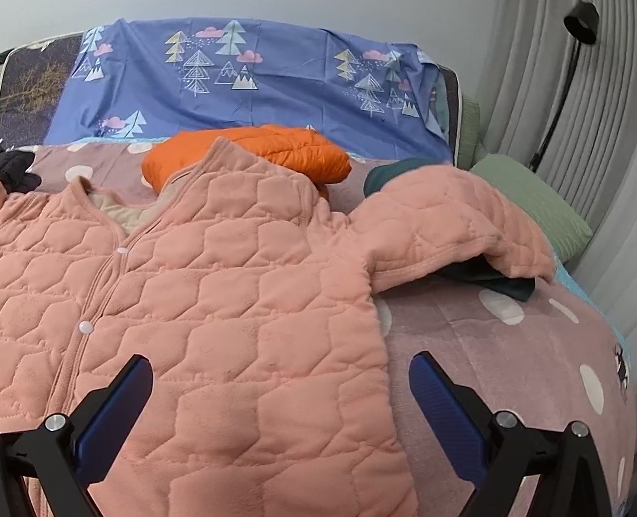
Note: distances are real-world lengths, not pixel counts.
**How much is the distance from the point at (x=352, y=269) to the point at (x=341, y=242)?**
~5.8 centimetres

**How much is the distance from the dark teal garment at pixel (x=502, y=283) to the dotted mauve bedspread at pixel (x=512, y=353)?**
~12.0 centimetres

**How much is the distance from the folded orange jacket at pixel (x=262, y=148) to the pink quilted jacket at pixel (x=197, y=323)?**
~24.7 centimetres

**How much is the distance from the green pillow at pixel (x=532, y=198) to the point at (x=260, y=378)?**
~100.6 centimetres

**How much is the distance from the point at (x=229, y=374) to the point at (x=333, y=337)?**
~7.7 centimetres

**How much is the distance from the point at (x=449, y=500) to the point at (x=125, y=254)?**
~34.6 centimetres

**If I'm looking through this camera, how far away is the dotted mauve bedspread at pixel (x=512, y=353)?**
~26.3 centimetres

**Of the two, the green pillow at pixel (x=532, y=198) and the folded orange jacket at pixel (x=262, y=148), which one is farther back?**
the green pillow

